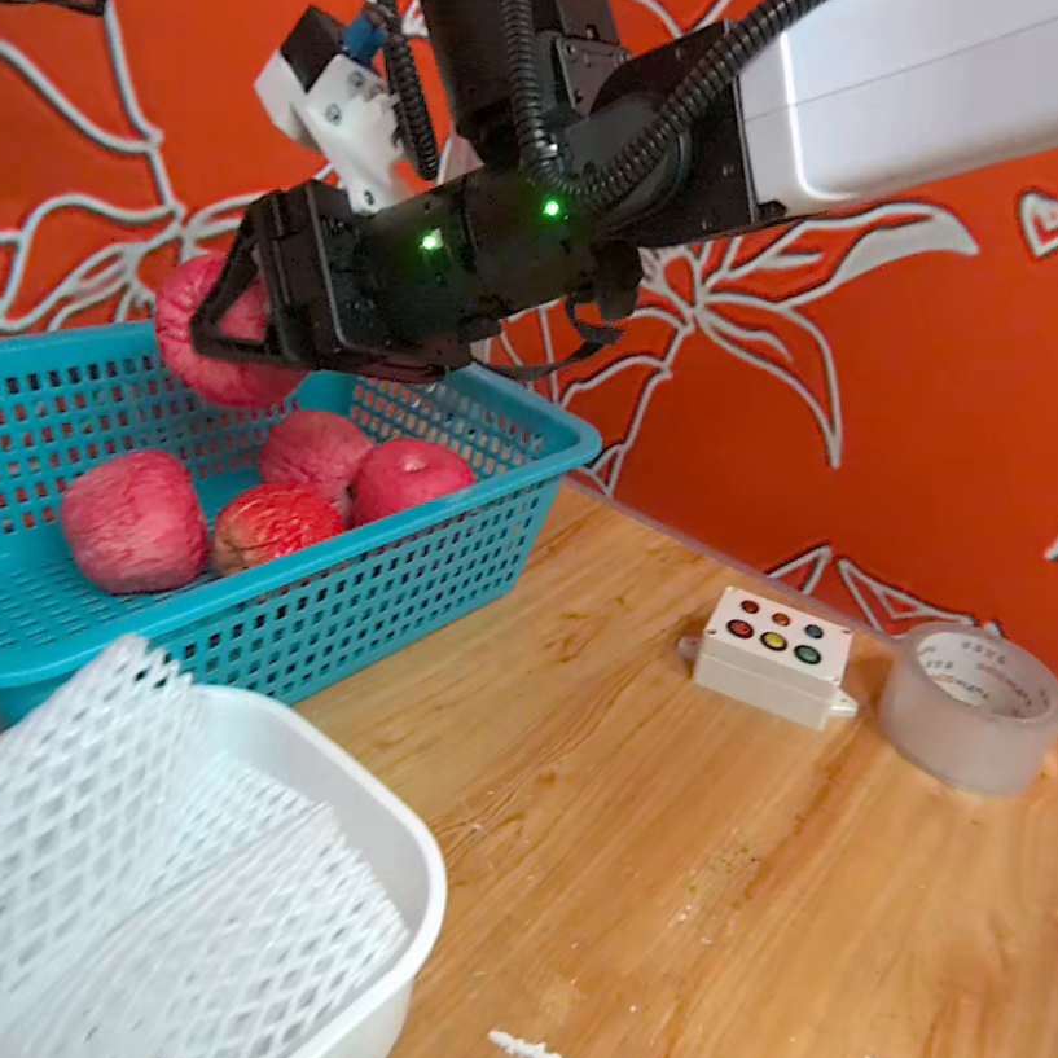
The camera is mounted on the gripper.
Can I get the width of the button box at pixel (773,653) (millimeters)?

about 83 mm

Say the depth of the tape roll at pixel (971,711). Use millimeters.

about 468 mm

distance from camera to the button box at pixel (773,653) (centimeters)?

about 50.0 cm

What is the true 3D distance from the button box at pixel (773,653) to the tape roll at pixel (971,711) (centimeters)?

about 10.9 cm

